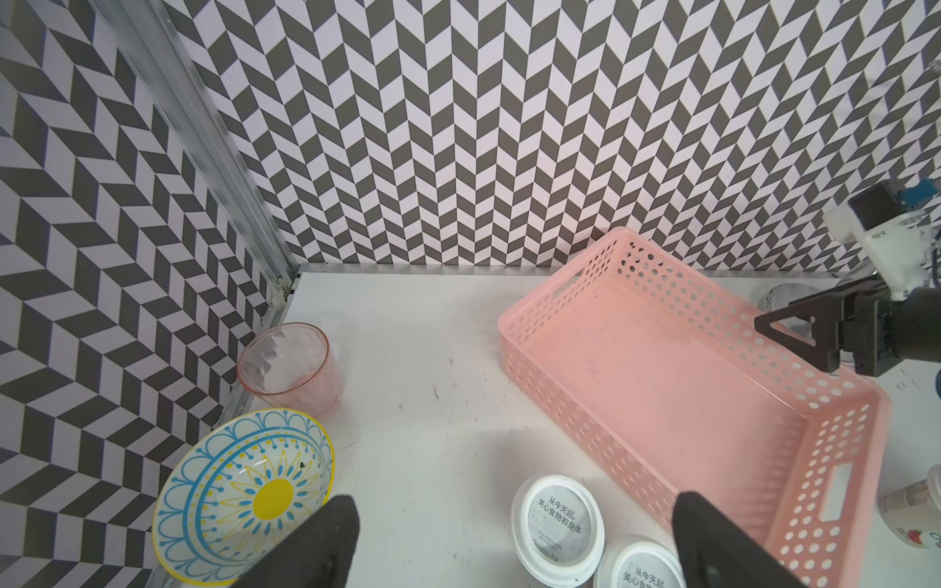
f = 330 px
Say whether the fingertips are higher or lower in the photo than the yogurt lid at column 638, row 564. higher
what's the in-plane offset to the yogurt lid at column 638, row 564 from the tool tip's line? right by 10.6cm; down by 17.4cm
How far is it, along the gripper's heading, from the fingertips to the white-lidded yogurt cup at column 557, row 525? about 9.3cm
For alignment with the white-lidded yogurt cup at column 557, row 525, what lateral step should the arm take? right by 4.9cm
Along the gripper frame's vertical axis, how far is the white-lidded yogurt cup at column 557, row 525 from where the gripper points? down by 16.3cm
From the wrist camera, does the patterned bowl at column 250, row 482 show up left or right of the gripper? left
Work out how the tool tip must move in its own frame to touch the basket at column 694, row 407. right by 24.7cm; down by 19.3cm; forward by 24.6cm
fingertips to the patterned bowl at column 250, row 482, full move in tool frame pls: left by 21.8cm; down by 17.6cm; forward by 13.6cm
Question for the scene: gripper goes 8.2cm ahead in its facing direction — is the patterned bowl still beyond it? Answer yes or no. yes
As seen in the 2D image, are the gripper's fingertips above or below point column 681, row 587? above
